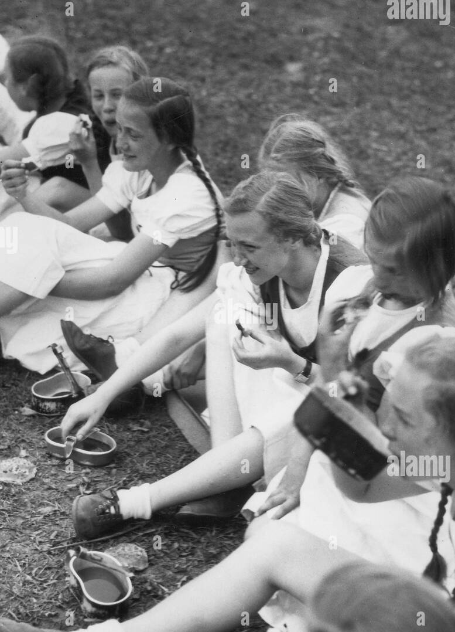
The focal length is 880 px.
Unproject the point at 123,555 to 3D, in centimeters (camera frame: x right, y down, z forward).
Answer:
(-30, 68, 250)

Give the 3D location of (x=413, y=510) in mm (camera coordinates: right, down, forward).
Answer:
(453, 474, 2128)

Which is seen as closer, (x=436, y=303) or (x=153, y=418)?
(x=436, y=303)

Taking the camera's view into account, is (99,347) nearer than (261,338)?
No

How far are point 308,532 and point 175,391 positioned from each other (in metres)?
1.35

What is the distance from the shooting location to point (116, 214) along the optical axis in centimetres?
381

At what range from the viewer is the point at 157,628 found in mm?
2025

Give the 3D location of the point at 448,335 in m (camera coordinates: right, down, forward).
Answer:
(0.56, 0.05, 2.23)

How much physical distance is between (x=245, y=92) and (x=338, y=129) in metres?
0.83

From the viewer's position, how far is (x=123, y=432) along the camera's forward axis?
313 centimetres

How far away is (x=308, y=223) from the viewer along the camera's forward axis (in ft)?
8.74

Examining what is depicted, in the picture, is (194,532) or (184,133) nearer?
(194,532)

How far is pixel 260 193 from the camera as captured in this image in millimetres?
2659

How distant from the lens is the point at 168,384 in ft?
10.7

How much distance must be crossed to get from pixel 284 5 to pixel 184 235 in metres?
5.29

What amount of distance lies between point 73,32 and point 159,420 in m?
4.87

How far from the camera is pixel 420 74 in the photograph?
7.09 meters

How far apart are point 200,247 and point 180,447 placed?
80 centimetres

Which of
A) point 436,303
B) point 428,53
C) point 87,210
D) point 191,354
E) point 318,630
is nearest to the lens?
point 318,630

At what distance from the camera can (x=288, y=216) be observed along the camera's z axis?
8.59ft

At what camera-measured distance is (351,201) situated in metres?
3.17

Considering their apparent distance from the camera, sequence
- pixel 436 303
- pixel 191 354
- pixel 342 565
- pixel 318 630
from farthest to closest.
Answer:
pixel 191 354 > pixel 436 303 > pixel 342 565 > pixel 318 630

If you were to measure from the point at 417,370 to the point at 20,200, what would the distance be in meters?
2.21
